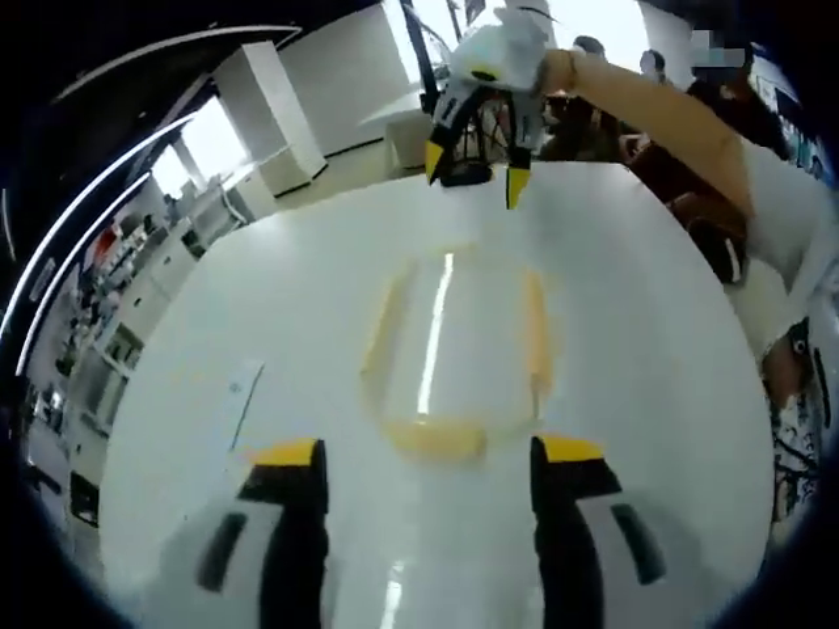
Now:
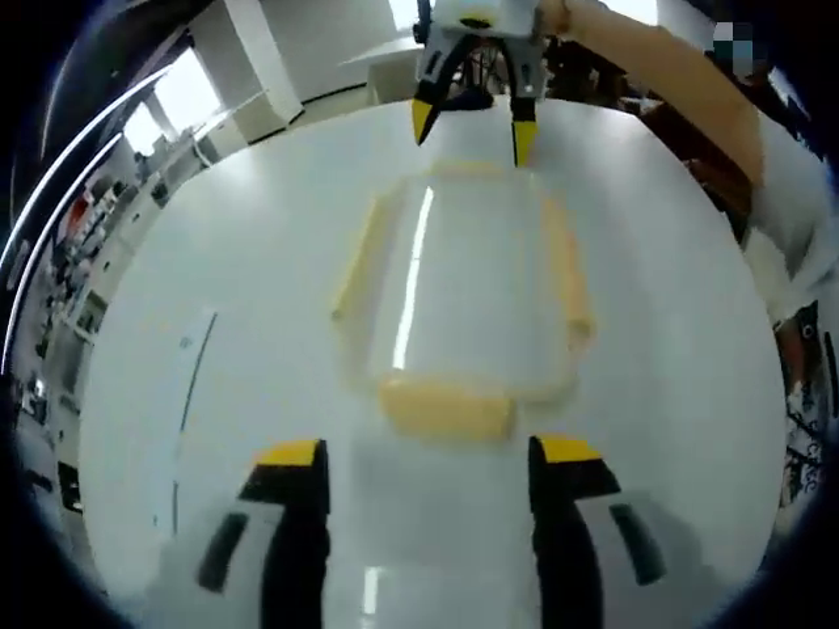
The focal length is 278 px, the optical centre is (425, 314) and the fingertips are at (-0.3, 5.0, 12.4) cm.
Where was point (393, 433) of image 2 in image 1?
[406, 462]
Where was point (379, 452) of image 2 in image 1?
[396, 478]
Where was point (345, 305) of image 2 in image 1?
[370, 366]
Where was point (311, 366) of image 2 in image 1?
[344, 412]
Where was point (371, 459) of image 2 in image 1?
[389, 483]
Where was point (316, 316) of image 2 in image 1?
[346, 373]
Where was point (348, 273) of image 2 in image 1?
[372, 341]
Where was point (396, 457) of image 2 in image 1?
[408, 482]
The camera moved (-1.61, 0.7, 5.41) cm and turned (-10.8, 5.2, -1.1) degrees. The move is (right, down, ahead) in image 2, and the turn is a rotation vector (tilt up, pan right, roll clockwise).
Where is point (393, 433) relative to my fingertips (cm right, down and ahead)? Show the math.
Same point in image 1: (406, 462)
Lens distortion: too large to triangulate
Estimated depth ≈ 13.9 cm
Right of the camera ≈ -1.7 cm
Down from the camera ≈ 6.4 cm
Offset = (right, down, depth) − fingertips = (-1.7, 6.4, 13.9) − (-0.3, 5.0, 12.4) = (-1.4, 1.4, 1.5) cm
Is that point where the fingertips would close? maybe
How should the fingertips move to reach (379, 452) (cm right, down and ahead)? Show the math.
Same point in image 1: (396, 478)
Lens distortion: too large to triangulate
Estimated depth ≈ 13.5 cm
Right of the camera ≈ -2.5 cm
Down from the camera ≈ 7.5 cm
Offset = (right, down, depth) − fingertips = (-2.5, 7.5, 13.5) − (-0.3, 5.0, 12.4) = (-2.2, 2.5, 1.1) cm
Is that point where the fingertips would close? no
